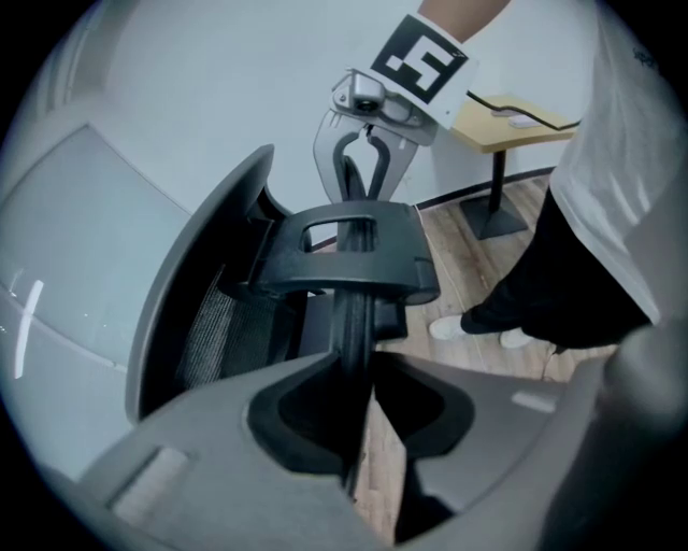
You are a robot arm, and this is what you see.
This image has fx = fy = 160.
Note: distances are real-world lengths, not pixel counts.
The spot at pixel (x=334, y=125) lies at a distance from the spot at pixel (x=344, y=191) of about 2.7 inches.
The depth of the spot at pixel (x=360, y=163) is 35.3 inches.
The depth of the spot at pixel (x=337, y=172) is 6.0 inches.
The camera is separated from the spot at pixel (x=334, y=125) by 4.7 inches.
As for the spot at pixel (x=457, y=338) and the spot at pixel (x=344, y=191), the farther away is the spot at pixel (x=457, y=338).
Measured point to point, the spot at pixel (x=457, y=338) and the spot at pixel (x=337, y=172) are 35.8 inches apart.
The distance from the camera to the spot at pixel (x=476, y=265) is 31.7 inches.
